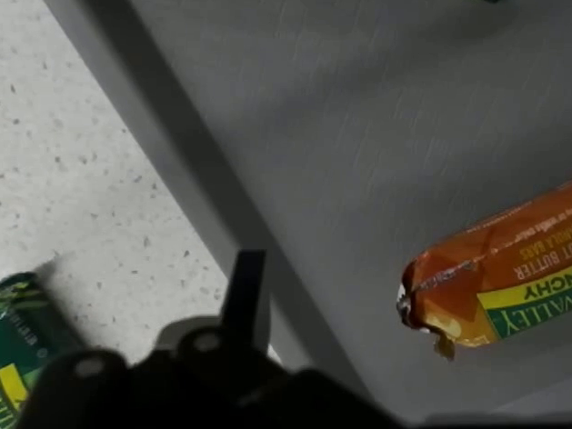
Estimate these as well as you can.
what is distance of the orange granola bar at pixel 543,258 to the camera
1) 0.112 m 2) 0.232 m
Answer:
2)
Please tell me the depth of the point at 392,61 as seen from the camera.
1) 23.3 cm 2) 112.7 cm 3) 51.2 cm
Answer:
1)
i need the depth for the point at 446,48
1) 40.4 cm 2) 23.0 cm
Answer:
2)
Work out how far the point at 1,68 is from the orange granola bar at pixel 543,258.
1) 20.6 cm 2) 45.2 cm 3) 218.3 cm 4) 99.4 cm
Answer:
1)
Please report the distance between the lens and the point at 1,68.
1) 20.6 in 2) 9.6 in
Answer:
2)
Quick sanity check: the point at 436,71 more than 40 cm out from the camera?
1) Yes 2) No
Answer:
2)
